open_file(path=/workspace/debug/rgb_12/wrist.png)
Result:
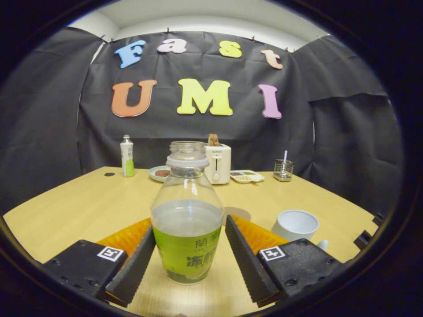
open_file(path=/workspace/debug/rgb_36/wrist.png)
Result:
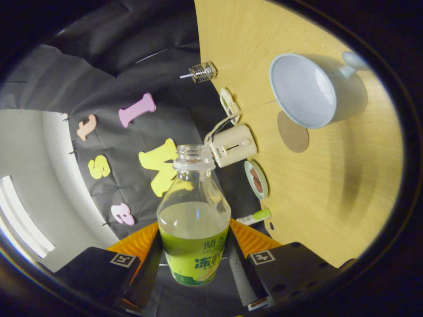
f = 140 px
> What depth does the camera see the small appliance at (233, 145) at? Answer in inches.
18.4 inches
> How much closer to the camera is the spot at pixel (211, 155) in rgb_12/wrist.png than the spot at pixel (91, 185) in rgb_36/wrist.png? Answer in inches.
14.3 inches
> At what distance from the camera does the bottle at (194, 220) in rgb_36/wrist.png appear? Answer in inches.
3.7 inches
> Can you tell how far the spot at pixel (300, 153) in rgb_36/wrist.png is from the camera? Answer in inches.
10.8 inches
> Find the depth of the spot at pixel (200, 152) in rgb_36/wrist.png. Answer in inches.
4.2 inches
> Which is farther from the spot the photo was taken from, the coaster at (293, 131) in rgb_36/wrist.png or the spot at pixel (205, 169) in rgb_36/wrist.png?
the coaster at (293, 131) in rgb_36/wrist.png
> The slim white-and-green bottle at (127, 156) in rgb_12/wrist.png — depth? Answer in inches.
20.2 inches
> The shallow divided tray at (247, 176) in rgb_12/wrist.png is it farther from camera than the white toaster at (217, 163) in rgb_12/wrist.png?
yes
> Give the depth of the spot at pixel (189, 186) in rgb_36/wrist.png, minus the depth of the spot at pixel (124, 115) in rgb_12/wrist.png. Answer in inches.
-22.2 inches
